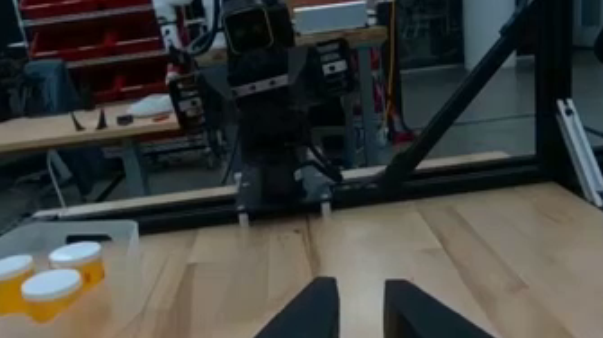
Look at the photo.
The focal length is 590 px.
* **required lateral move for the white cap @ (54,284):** left
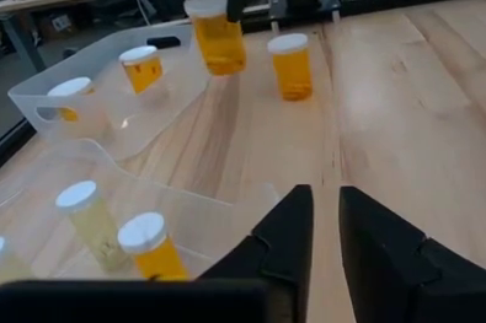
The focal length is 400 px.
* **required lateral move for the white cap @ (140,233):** left
